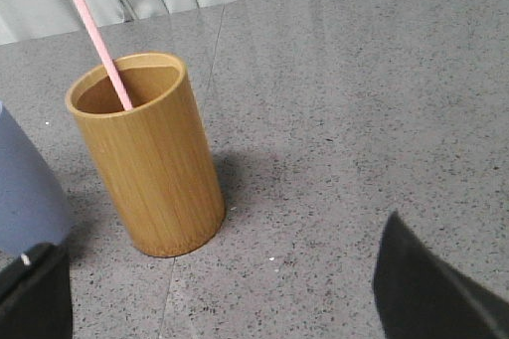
<question>For a two-finger grasp, how wide is the bamboo cup at (149, 152)? Tell me briefly.</question>
<answer>75 mm</answer>
<question>Report the depth value at the bamboo cup at (149, 152). Tell me briefly.</question>
<answer>Looks like 309 mm.</answer>
<question>how long is the bamboo cup at (149, 152)
Tell me briefly.</question>
<answer>Maybe 149 mm.</answer>
